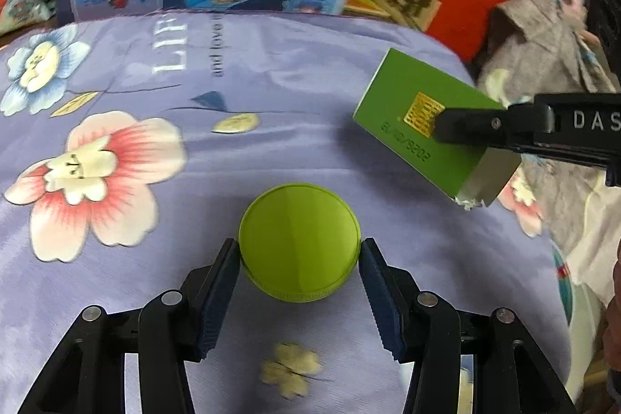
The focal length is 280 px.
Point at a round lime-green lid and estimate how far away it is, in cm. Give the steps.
Pixel: (299, 233)
Endpoints: (239, 242), (360, 242)
Size in the image = 360 - 239 = 121 px
True size ~ 5.4 cm
Distance = focal length * true size / size in the image = 280 * 5.4 / 121 = 12.5 cm
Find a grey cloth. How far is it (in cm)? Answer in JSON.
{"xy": [301, 72], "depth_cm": 31.6}
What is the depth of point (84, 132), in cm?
20.4
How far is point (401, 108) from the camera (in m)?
0.17
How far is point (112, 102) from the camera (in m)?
0.23
